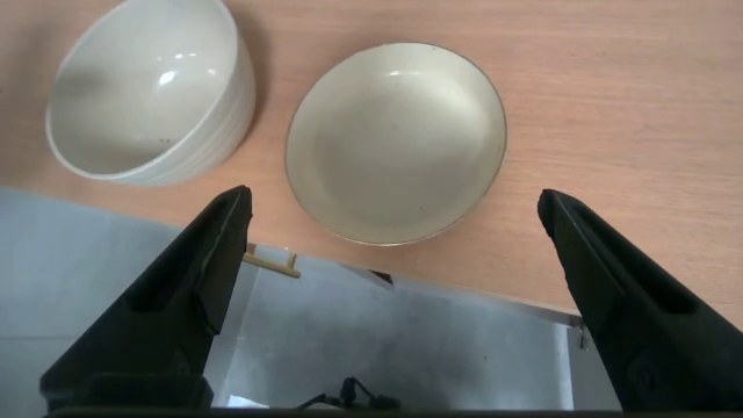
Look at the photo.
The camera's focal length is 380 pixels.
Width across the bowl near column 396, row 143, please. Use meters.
Just about 0.159 meters.
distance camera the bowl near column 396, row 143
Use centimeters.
Looks like 29.4 centimeters.
